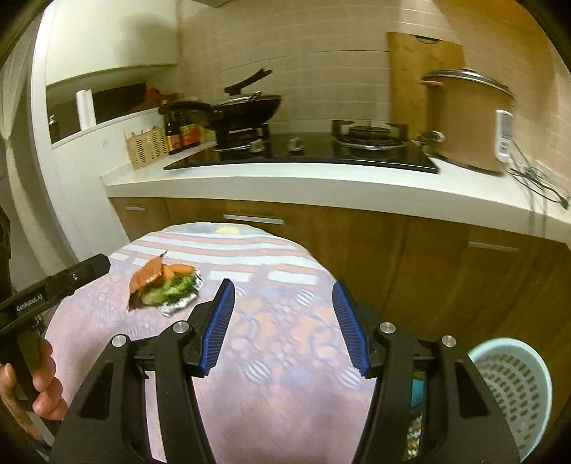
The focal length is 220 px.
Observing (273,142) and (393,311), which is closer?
(393,311)

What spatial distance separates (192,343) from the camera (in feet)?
0.225

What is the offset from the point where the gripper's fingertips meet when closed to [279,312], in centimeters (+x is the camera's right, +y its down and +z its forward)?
(-0.9, 6.4, 13.6)

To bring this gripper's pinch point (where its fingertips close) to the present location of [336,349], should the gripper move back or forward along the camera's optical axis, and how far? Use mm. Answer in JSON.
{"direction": "forward", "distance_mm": 86}

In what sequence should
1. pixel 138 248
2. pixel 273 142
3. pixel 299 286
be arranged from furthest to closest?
1. pixel 273 142
2. pixel 138 248
3. pixel 299 286

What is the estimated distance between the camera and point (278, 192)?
1.278ft

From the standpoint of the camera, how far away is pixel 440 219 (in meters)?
0.296

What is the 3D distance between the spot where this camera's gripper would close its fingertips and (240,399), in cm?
14.8

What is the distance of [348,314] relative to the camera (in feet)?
0.297

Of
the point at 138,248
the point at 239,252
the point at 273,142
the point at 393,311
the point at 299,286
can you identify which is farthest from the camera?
the point at 273,142

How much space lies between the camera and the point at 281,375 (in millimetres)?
195

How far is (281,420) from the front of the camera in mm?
153

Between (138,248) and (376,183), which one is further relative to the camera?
(138,248)

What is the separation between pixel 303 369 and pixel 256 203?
1.041ft

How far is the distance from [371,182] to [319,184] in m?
0.085

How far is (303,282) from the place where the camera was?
0.992 ft

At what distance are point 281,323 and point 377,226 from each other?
0.236 metres

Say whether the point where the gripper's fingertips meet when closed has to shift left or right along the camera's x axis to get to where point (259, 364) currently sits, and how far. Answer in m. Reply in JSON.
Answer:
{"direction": "left", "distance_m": 0.029}

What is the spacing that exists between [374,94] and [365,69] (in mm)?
111

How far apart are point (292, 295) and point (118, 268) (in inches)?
14.44

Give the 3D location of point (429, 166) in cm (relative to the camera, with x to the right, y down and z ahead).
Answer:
(27.3, -12.4, 34.0)

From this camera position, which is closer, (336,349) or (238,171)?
(336,349)

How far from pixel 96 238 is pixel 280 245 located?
0.785 meters

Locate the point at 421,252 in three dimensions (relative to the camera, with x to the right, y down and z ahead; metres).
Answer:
(0.256, 0.039, 0.354)

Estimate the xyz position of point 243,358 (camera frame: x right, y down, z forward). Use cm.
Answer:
(-4.7, 14.1, 21.5)

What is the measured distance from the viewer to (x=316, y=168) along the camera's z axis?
387 mm

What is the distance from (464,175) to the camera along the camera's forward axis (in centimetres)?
32.9
